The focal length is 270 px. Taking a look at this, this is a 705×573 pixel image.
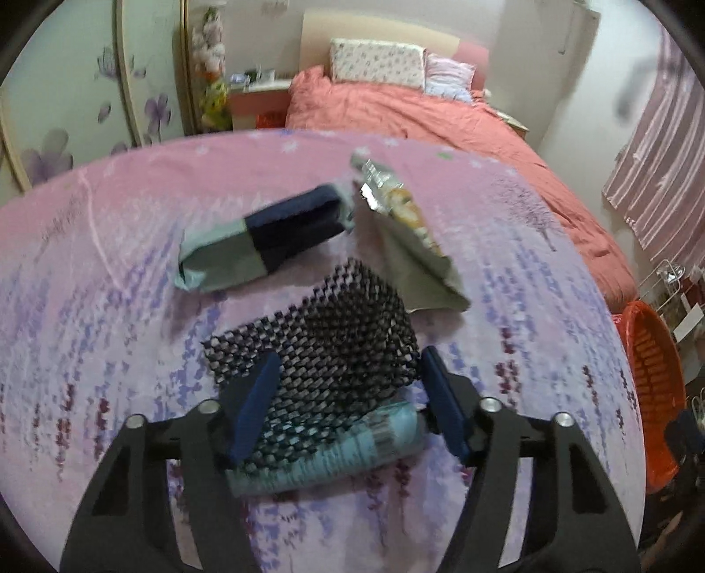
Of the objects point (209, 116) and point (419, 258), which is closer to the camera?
point (419, 258)

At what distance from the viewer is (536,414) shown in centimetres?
12.8

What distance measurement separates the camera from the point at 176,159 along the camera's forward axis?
0.247 meters

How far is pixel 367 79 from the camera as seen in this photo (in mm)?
1391

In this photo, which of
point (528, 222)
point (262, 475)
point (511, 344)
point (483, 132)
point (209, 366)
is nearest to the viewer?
point (262, 475)

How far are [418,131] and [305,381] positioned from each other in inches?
47.16

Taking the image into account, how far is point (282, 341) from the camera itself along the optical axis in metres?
0.133

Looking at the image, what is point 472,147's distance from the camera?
102.0 centimetres

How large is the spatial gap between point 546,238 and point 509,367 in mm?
180

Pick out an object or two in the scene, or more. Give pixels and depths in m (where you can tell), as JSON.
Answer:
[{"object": "silvery snack bag", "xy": [409, 229], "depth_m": 0.158}, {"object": "pale blue wrapper", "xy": [352, 454], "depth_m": 0.096}, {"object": "lavender-print tablecloth", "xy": [110, 273]}]

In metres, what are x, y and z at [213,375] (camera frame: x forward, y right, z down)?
(0.125, -0.073, 0.046)

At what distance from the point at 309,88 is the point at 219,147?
1341 millimetres

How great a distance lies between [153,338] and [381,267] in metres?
0.155

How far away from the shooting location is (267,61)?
1.389 m

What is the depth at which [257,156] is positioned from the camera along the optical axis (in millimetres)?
254

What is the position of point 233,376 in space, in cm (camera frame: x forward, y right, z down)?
(12.3, -6.0, 4.5)

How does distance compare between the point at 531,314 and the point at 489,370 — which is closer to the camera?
the point at 489,370

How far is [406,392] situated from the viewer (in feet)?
0.424
